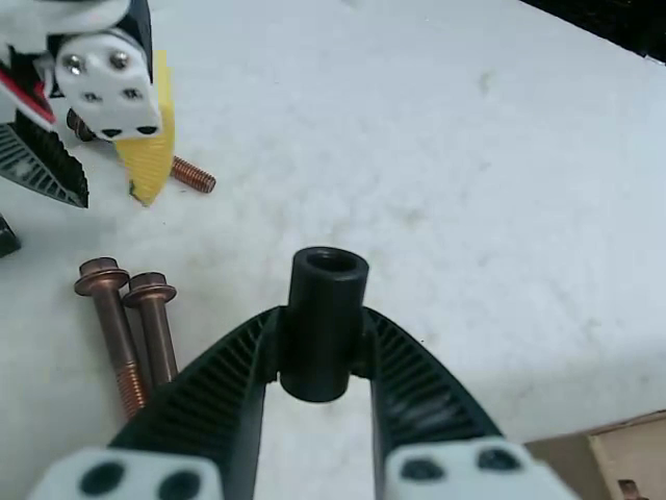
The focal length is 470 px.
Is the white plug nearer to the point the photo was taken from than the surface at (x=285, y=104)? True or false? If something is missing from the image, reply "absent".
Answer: absent
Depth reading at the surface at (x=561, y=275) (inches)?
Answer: 10 in
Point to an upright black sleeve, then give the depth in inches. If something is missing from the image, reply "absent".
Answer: (x=325, y=314), 5 in
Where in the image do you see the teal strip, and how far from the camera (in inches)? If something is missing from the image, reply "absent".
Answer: absent
